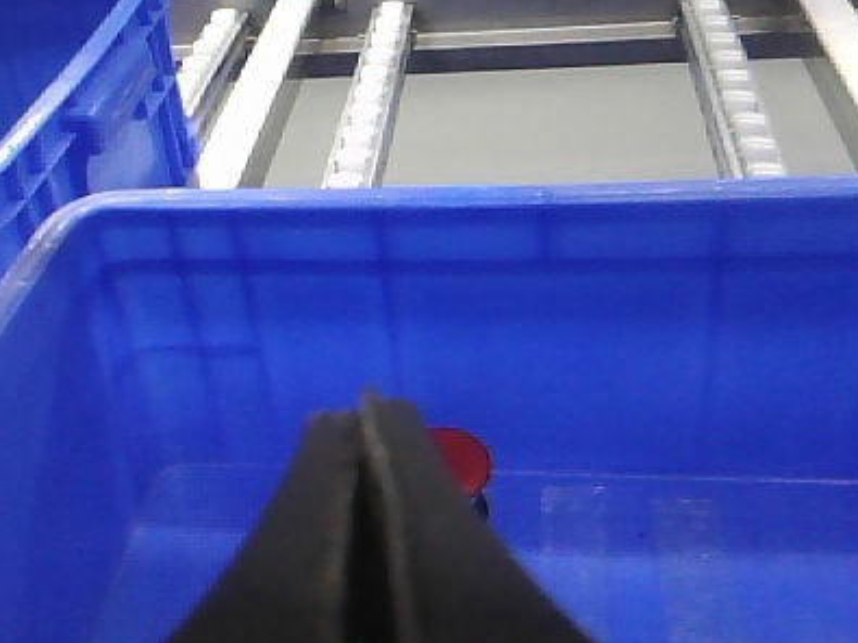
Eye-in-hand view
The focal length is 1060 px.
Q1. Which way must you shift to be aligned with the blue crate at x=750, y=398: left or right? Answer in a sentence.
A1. Aligning the TCP with the blue crate at x=750, y=398 requires a shift to the right.

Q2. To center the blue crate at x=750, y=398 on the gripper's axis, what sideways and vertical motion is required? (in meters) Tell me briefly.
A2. Go 0.176 m to the right and 0.176 m down.

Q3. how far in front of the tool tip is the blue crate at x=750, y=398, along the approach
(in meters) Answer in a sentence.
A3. Measured along the approach axis, the fingertips are short of the blue crate at x=750, y=398 by 0.305 m.

